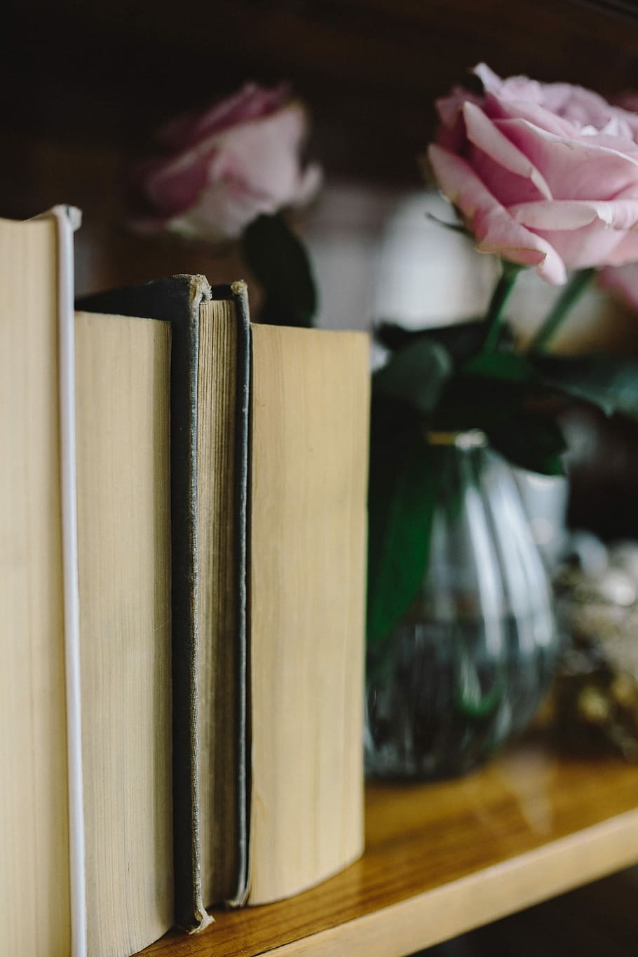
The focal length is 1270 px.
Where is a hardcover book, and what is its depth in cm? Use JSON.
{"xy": [264, 592], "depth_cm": 41.3}
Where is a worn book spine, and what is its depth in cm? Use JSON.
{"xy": [183, 577], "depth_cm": 39.5}
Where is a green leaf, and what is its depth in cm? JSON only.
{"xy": [396, 524], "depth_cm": 48.9}
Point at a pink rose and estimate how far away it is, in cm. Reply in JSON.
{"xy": [228, 165], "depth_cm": 52.5}
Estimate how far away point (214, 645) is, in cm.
40.9
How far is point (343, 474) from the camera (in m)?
0.431
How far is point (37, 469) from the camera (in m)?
0.366
